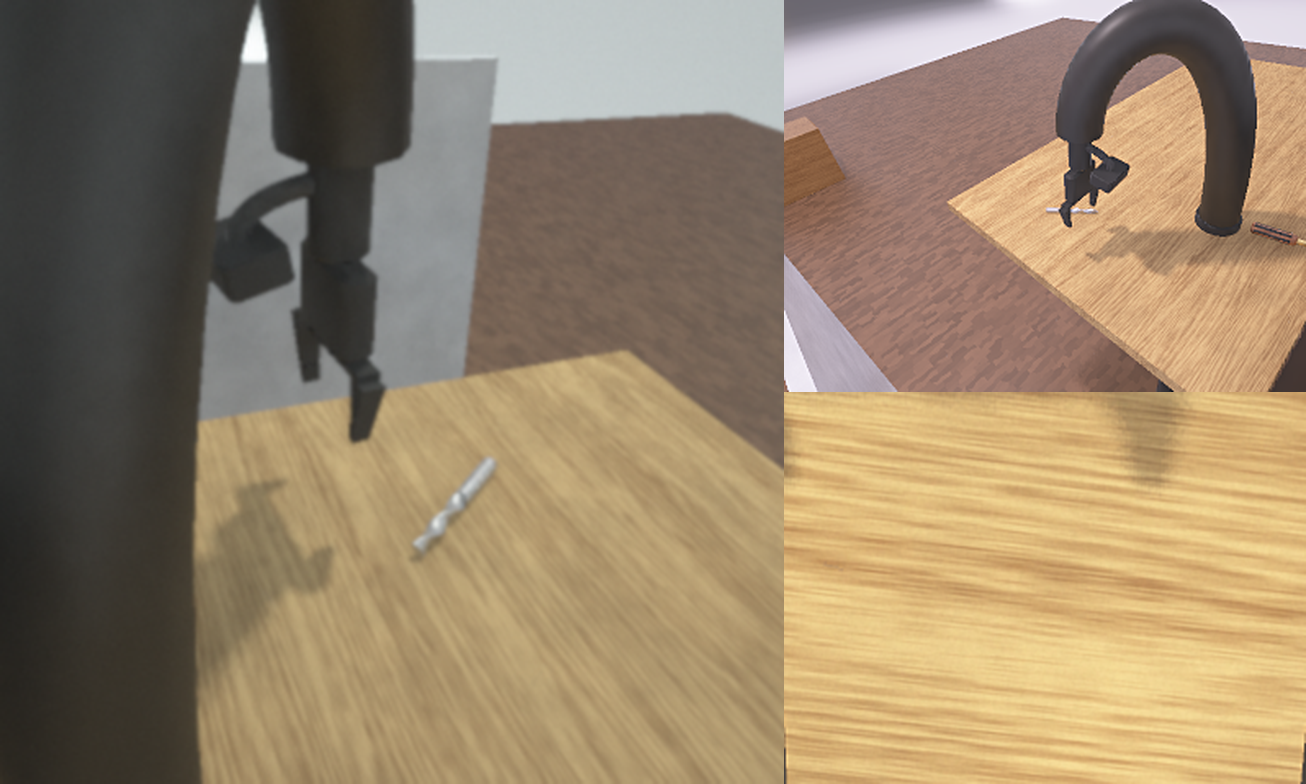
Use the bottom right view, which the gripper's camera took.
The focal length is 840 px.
the spot at <902, 621> distance from viewpoint (meters): 0.191
the spot at <850, 643> depth from viewpoint (meters): 0.192
the spot at <807, 530> distance from lens (meters): 0.184
the spot at <807, 530> to the spot at <875, 677> straight line (meters): 0.038
depth reading for the spot at <875, 677> (meters): 0.195
depth of the spot at <1273, 534> (meters): 0.187
